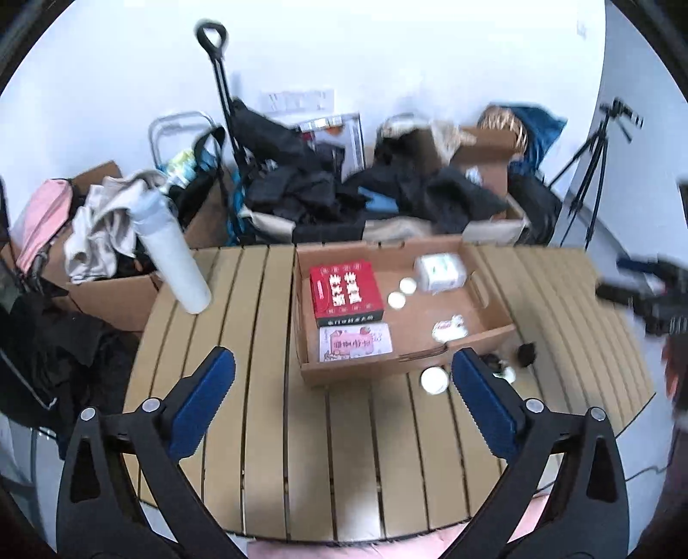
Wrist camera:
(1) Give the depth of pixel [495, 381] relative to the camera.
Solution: 76 mm, roughly.
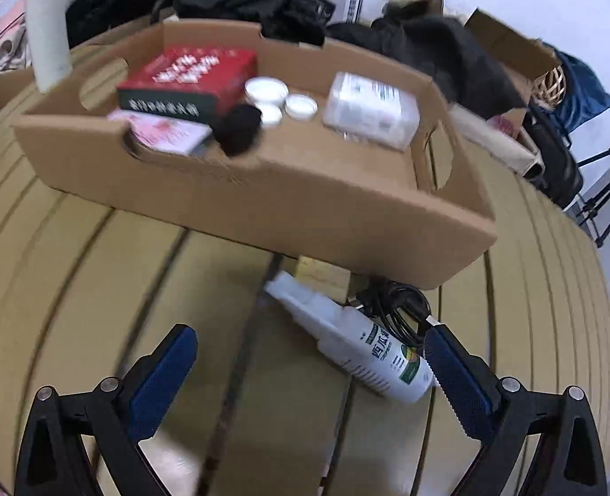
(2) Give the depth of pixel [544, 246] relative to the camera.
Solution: 249 mm, roughly.
